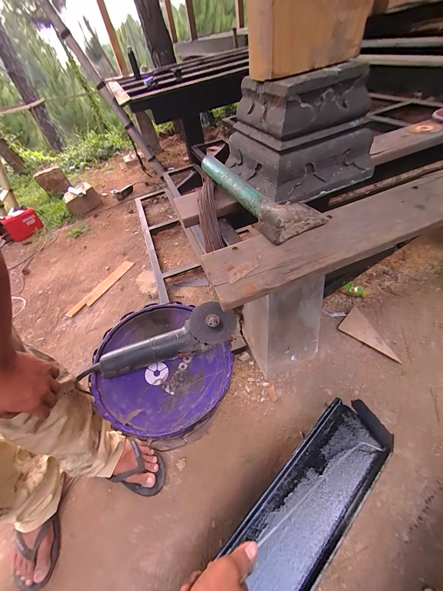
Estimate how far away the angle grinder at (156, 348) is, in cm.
52.5
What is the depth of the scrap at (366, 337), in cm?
94.5
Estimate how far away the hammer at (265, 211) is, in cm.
41.2
